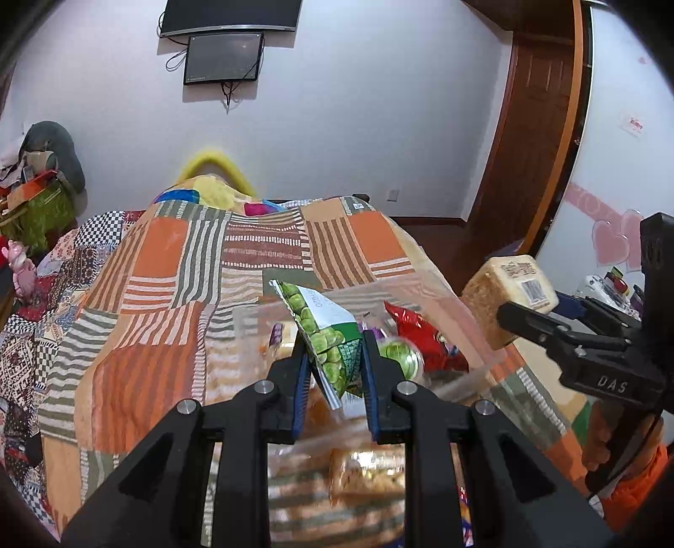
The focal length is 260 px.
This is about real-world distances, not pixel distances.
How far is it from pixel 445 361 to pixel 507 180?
2.094m

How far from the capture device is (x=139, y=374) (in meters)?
0.246

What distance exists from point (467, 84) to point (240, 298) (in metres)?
2.141

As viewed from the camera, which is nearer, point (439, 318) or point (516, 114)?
point (439, 318)

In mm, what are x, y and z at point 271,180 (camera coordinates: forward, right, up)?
(1466, -401, 559)

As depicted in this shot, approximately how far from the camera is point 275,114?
1.221m

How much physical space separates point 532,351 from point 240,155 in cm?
153.0

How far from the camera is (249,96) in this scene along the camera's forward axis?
1.102 m

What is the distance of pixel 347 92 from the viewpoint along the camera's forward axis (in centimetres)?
127.0

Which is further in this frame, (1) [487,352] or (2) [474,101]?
(2) [474,101]

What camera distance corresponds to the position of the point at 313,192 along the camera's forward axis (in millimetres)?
1623

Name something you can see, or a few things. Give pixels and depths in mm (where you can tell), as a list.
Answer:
- bed (169, 295): 436 mm
- clear bin (480, 367)
- green pea packet (327, 333): 109 mm

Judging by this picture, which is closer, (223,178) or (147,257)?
(147,257)

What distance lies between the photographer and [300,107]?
124.6 centimetres

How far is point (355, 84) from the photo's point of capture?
1247mm

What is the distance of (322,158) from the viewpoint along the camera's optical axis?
1499 mm

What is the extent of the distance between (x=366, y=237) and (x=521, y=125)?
190.3 centimetres

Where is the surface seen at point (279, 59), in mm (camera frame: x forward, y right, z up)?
(1018, -312, 1151)
